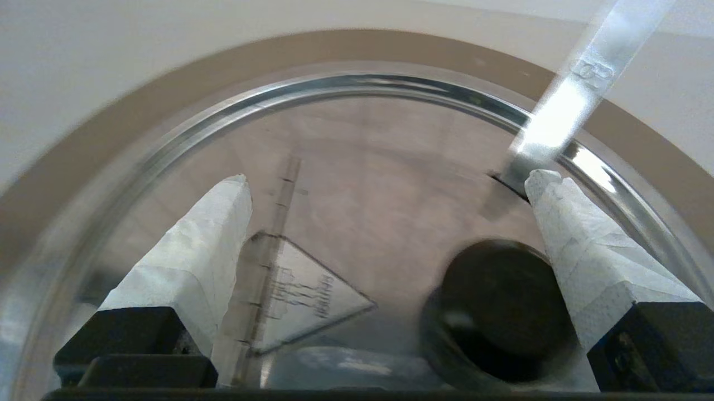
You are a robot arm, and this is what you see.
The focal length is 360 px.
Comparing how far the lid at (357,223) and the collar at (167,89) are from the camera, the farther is the collar.
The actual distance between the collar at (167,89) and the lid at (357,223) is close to 12.4 centimetres.
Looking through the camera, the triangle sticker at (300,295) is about 12.7 centimetres away.
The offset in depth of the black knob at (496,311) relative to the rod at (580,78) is -2.5 centimetres.
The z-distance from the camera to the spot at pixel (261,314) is 12.3 centimetres.
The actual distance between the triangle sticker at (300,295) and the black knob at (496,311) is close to 6.4 centimetres.
